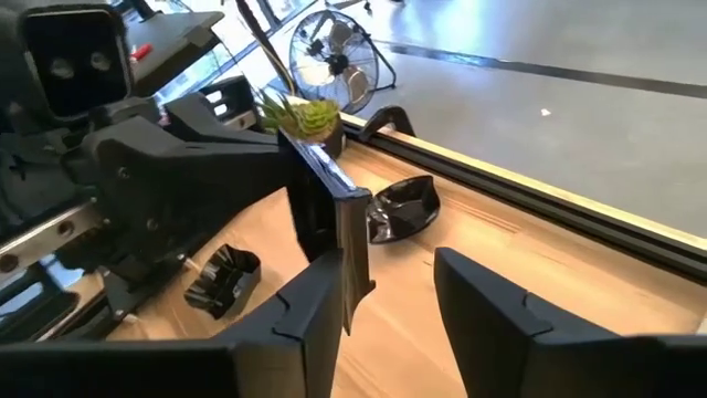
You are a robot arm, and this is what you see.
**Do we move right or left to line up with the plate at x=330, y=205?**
left

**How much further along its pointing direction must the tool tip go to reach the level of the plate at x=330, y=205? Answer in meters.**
0.013 meters

